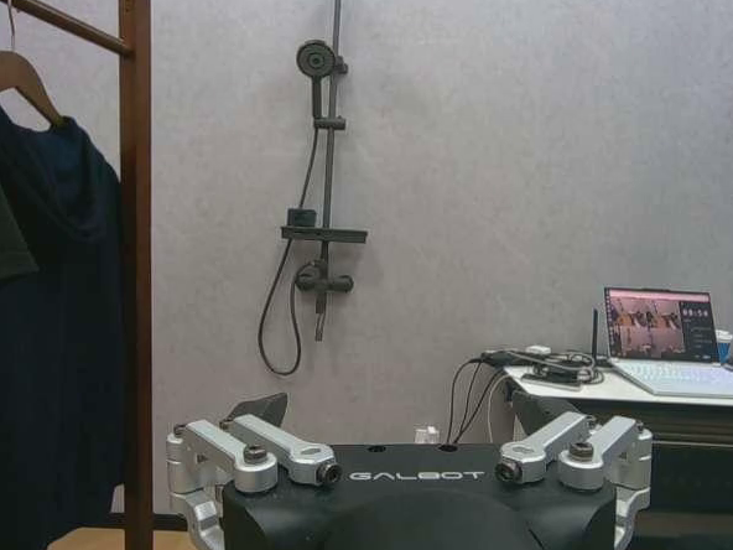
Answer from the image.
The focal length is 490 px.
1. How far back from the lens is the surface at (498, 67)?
Approximately 166.1 cm.
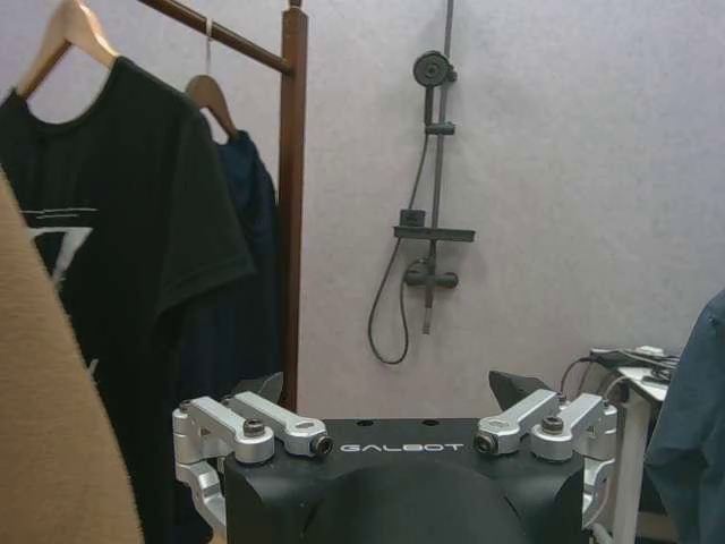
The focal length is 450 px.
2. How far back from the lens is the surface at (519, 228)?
Approximately 159.5 cm.
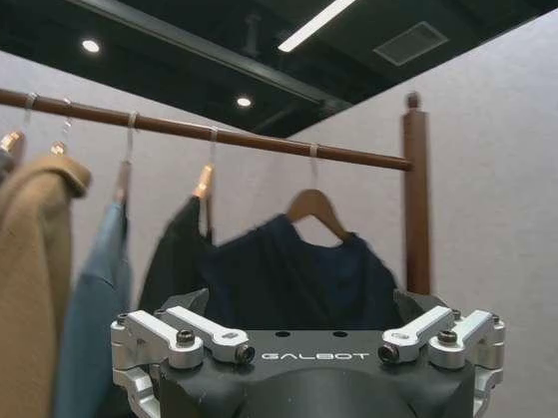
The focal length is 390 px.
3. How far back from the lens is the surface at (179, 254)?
Approximately 51.7 cm.
